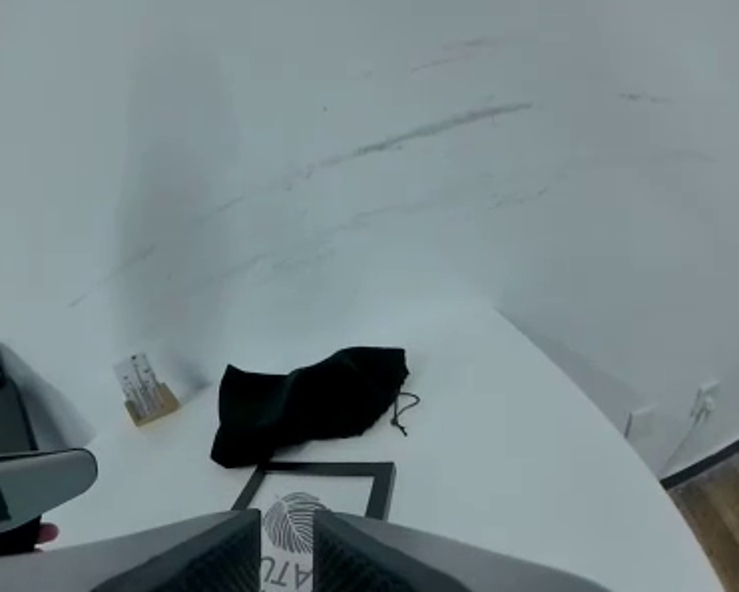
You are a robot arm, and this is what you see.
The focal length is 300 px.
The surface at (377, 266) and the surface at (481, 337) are 7.8 in apart.
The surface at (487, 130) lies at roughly 18.3 in from the camera.
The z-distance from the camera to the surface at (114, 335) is 20.9 in.
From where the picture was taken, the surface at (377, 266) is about 20.4 in away.
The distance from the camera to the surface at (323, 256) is 20.1 in.
